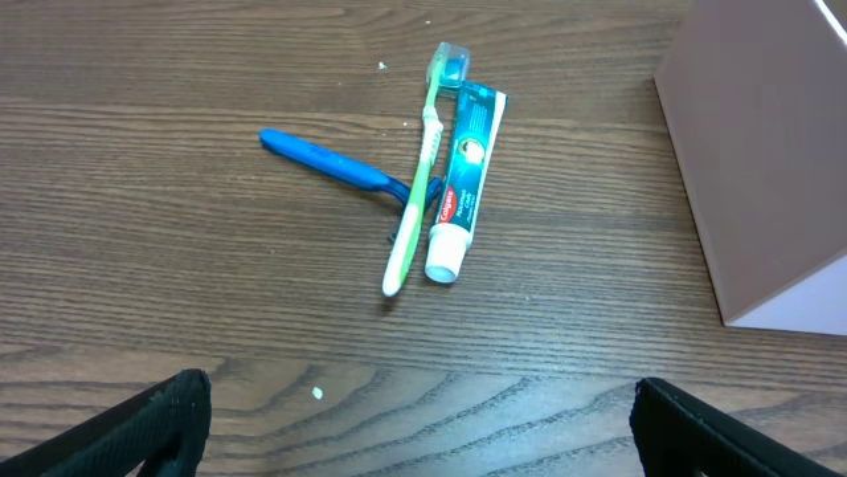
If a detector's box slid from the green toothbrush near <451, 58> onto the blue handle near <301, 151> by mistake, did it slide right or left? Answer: left
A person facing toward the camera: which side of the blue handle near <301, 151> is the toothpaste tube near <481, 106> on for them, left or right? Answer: left
